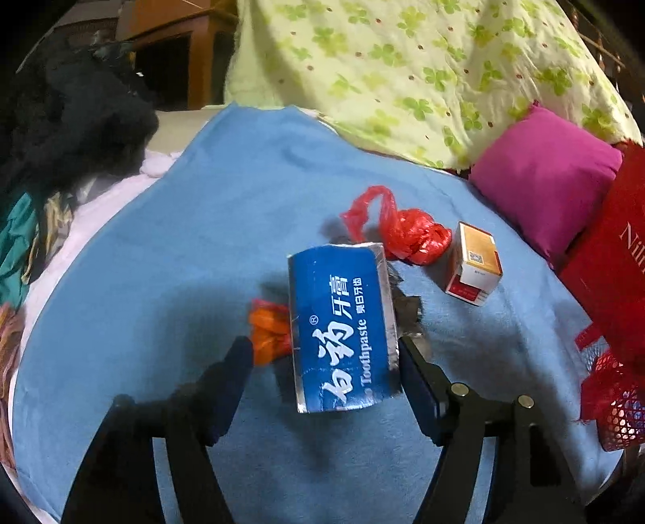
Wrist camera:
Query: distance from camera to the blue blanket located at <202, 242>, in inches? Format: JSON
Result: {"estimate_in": 9.6}
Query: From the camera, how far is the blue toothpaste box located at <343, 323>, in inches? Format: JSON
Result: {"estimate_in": 4.2}
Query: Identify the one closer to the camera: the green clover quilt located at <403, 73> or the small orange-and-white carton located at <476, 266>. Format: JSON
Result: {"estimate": "small orange-and-white carton"}
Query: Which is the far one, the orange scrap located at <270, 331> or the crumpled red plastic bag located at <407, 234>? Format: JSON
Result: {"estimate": "crumpled red plastic bag"}
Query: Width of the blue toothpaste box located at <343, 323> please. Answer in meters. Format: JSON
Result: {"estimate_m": 0.049}
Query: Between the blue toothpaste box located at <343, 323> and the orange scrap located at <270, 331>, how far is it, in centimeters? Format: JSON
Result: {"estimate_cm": 7.5}
